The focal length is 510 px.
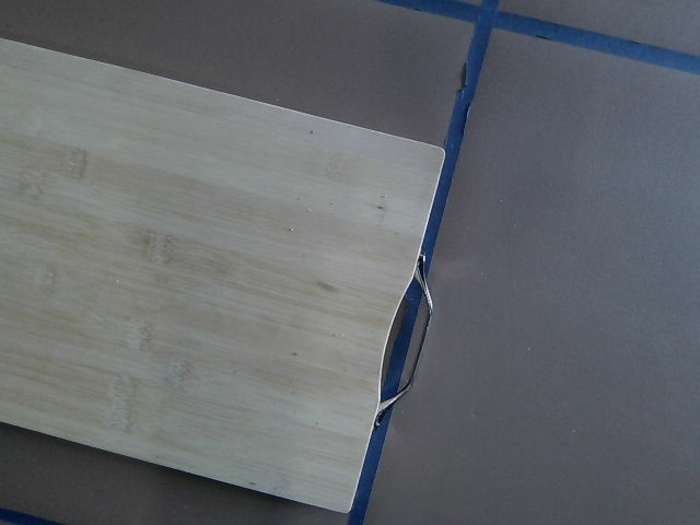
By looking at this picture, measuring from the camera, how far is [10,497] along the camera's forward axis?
351 millimetres

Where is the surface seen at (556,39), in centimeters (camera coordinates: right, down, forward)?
(12.6, -13.6, 31.1)

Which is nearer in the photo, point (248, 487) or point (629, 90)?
point (629, 90)

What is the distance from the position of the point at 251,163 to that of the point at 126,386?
0.168 meters

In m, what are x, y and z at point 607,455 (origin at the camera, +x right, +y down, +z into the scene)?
(0.169, 0.128, 0.333)

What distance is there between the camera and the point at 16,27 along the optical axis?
0.325m

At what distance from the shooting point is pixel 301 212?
1.045 ft

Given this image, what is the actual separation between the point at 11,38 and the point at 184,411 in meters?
0.268

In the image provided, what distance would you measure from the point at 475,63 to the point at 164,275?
23.7cm

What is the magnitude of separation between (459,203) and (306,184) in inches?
3.86

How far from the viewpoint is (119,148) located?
1.050ft

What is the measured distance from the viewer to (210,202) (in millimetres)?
320

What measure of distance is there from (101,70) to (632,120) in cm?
33.3

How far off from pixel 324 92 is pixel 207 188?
96 millimetres

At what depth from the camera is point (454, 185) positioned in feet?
1.055

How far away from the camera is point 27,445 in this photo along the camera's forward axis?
34.6 centimetres

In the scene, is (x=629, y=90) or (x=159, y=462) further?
(x=159, y=462)

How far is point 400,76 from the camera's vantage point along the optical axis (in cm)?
31.7

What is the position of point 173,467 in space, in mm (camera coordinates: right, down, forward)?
(-119, 138, 337)

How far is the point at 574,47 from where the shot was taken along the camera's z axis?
0.311 meters
